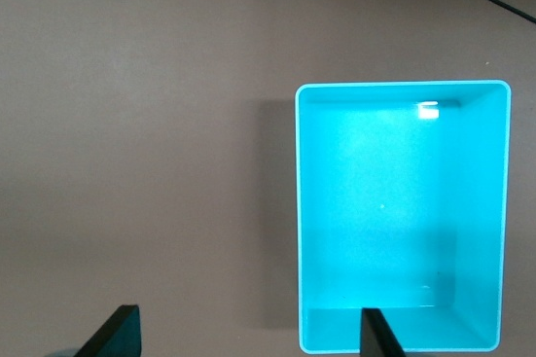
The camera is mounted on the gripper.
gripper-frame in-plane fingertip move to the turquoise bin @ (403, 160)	18.9 centimeters to the right / 4.3 centimeters up.
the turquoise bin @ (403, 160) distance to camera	52.6 centimeters.
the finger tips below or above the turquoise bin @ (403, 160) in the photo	Below.
